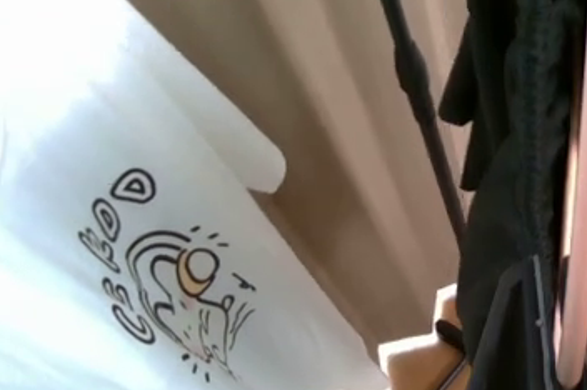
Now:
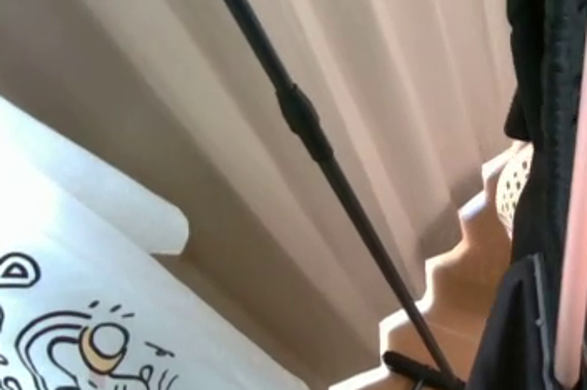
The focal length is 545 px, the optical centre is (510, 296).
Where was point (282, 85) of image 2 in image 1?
[401, 40]
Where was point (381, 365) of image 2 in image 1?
[432, 332]
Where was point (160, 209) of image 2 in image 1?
[266, 150]
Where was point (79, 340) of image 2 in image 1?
[177, 261]
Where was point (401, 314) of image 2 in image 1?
[455, 287]
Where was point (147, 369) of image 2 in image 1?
[229, 298]
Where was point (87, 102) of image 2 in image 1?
[214, 32]
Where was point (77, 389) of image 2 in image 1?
[171, 307]
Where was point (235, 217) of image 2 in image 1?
[326, 165]
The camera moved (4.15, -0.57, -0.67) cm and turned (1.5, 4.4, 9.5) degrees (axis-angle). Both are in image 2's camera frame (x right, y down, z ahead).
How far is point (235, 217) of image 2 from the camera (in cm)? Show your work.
In image 1: (326, 165)
Lens distortion: small
With the camera's turn undone = (326, 165) rotated by (-1.5, -4.4, -9.5) degrees = (261, 213)
Shift in x = 261 - 235 = 26 px
Pixels from centre = 261 - 510 = -249 px
Depth = (focal length · move right - pixels from centre · move ahead) / shift = (545 · 4.15 - (-249) · (-0.67)) / 26 = (2261.75 - 166.83) / 26 = 2094.92 / 26 = 80.6 cm
